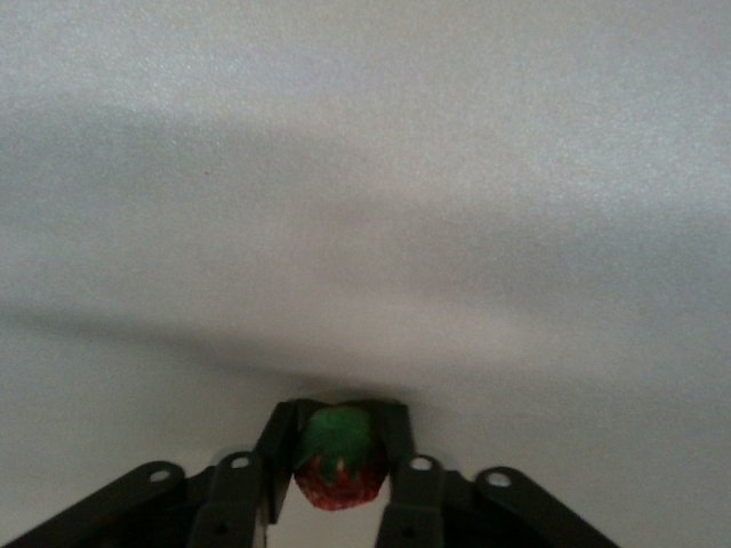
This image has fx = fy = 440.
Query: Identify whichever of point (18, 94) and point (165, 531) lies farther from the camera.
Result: point (18, 94)
